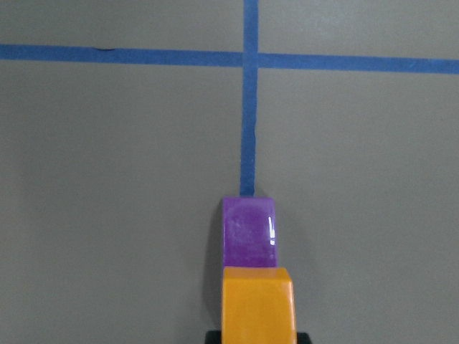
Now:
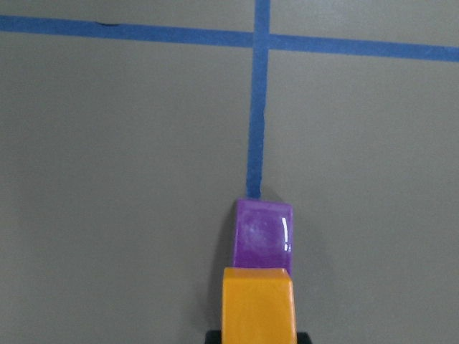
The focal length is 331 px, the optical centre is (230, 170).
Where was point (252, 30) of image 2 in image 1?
[242, 50]
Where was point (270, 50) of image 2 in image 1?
[259, 69]
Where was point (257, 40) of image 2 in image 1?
[247, 59]
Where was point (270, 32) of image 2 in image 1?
[259, 51]
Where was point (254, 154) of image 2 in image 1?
[247, 168]
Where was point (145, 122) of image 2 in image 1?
[142, 142]
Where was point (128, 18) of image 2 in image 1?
[123, 42]
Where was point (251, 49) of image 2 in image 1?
[241, 68]
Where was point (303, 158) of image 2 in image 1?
[293, 170]
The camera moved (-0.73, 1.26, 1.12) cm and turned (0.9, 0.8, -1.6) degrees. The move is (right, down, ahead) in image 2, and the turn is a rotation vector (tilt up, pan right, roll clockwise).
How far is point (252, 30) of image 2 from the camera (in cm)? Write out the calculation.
Same point in image 1: (242, 50)
Lens distortion: small
Without the rotation = (242, 50) rotated by (-0.9, -0.8, 1.6) degrees = (241, 56)
Parallax in y = 56 − 30 = 26 px
Pixels from centre = 56 − 170 = -114 px
Depth = (focal length × move down − pixels from centre × move ahead) ÷ parallax = (331 × 1.26 − (-114) × 1.12) ÷ 26 = (417.06 − (-127.68)) ÷ 26 = 544.74 ÷ 26 = 21.0 cm
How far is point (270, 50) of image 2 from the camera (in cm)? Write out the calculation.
Same point in image 1: (259, 69)
Lens distortion: small
Without the rotation = (259, 69) rotated by (-0.9, -0.8, 1.6) degrees = (257, 76)
Parallax in y = 76 − 50 = 26 px
Pixels from centre = 76 − 170 = -94 px
Depth = (focal length × move down − pixels from centre × move ahead) ÷ parallax = (331 × 1.26 − (-94) × 1.12) ÷ 26 = (417.06 − (-105.28)) ÷ 26 = 522.34 ÷ 26 = 20.1 cm
